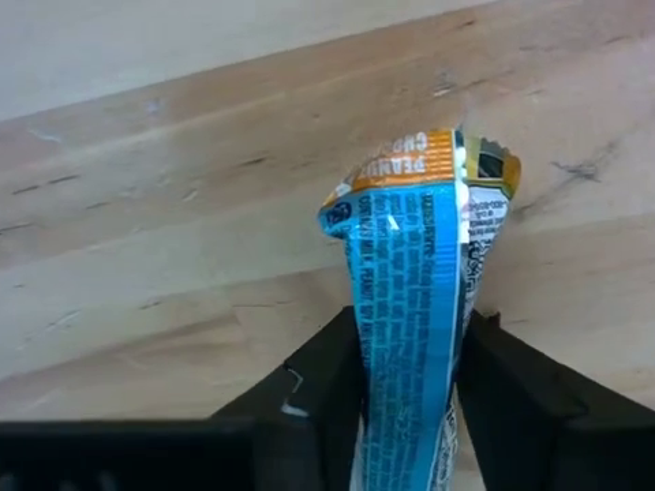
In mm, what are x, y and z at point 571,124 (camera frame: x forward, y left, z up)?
(78, -45, 22)

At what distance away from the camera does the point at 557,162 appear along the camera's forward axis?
81 millimetres

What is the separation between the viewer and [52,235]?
0.346 feet

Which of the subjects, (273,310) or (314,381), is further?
(273,310)

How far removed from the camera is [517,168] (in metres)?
0.071

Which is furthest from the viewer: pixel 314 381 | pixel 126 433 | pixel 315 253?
pixel 315 253

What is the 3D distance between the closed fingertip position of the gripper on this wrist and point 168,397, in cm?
7.1

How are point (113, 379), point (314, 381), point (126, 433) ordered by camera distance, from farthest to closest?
1. point (113, 379)
2. point (314, 381)
3. point (126, 433)

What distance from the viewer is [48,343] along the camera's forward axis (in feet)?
0.403

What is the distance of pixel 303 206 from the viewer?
0.306 feet

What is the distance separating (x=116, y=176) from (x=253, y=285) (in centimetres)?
3.7

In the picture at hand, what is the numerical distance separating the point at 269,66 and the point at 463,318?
0.056m

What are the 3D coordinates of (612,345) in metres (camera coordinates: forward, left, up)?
(0.100, -0.069, -0.024)

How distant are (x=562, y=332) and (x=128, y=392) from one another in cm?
11.7

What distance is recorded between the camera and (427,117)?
8.1cm

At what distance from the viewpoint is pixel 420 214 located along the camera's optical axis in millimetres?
66

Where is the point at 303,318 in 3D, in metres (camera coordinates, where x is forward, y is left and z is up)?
(0.108, 0.006, -0.018)

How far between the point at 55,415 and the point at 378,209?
0.413ft

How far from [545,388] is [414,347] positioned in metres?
0.022

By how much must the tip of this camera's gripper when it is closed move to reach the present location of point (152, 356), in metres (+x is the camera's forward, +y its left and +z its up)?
(0.013, 0.066, -0.009)

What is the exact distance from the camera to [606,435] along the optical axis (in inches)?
1.77

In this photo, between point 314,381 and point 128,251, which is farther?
point 128,251

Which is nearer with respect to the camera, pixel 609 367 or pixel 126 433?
pixel 126 433

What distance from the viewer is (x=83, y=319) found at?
11.7 cm

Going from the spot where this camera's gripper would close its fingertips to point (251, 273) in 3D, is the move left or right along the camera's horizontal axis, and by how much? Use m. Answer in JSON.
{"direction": "left", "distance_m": 0.037}

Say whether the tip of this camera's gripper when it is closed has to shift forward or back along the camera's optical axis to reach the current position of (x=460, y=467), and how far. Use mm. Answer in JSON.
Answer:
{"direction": "forward", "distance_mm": 20}

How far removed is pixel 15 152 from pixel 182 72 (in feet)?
0.136
